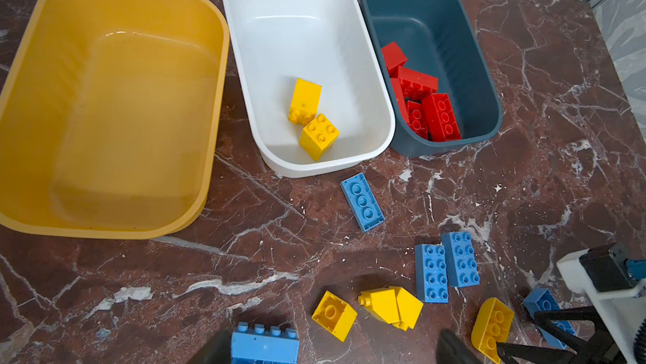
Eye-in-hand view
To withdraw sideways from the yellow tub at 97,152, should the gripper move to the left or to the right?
right
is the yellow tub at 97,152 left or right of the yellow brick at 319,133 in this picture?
left
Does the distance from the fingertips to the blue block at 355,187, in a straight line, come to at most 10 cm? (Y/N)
N
